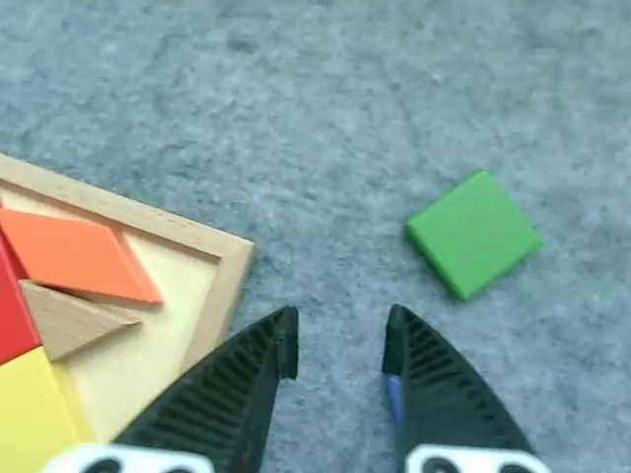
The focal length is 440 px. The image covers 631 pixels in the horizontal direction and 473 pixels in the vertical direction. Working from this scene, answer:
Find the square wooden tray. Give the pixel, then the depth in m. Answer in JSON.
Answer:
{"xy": [229, 286], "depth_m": 0.165}

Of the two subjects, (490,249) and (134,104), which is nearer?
(490,249)

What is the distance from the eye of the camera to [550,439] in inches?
6.32

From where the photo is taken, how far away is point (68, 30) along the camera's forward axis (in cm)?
18.9

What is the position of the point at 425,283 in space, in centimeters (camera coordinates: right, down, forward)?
(3.7, 1.8, 16.9)

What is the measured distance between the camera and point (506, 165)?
6.72 inches

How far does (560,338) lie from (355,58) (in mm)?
132

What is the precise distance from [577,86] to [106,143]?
0.188 meters

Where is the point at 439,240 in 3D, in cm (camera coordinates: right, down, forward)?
(4.0, 0.1, 16.0)

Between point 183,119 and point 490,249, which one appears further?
point 183,119

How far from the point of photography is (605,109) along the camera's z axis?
6.69 inches

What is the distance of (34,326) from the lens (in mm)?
167

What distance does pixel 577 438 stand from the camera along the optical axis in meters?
0.160

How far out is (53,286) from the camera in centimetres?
17.2

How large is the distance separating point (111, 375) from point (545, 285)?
0.550ft

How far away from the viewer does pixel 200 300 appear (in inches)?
6.72

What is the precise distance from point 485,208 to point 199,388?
11.5 cm
